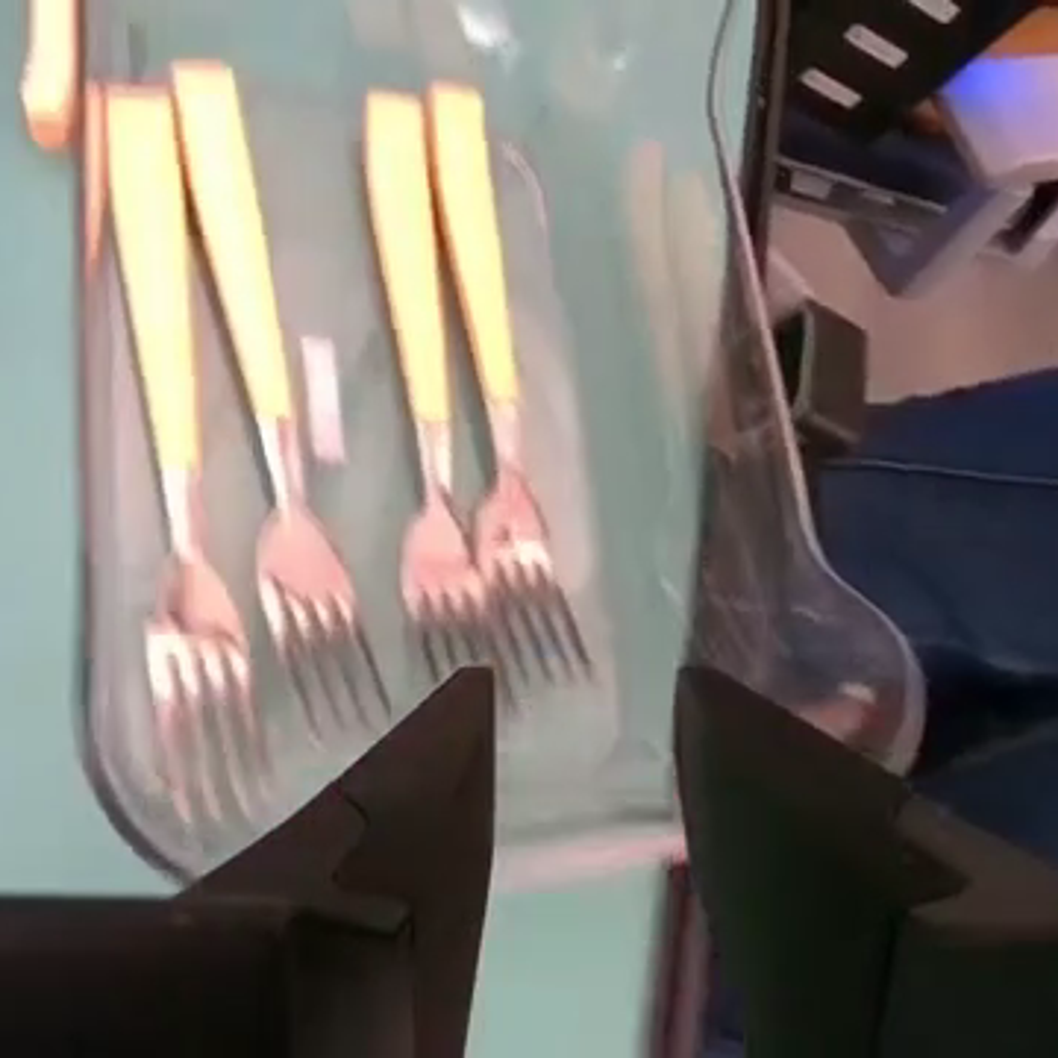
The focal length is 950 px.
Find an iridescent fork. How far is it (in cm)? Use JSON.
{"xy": [304, 586], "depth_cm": 26.6}
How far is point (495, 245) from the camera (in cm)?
30.8
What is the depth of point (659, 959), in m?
0.280
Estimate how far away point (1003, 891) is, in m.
0.059
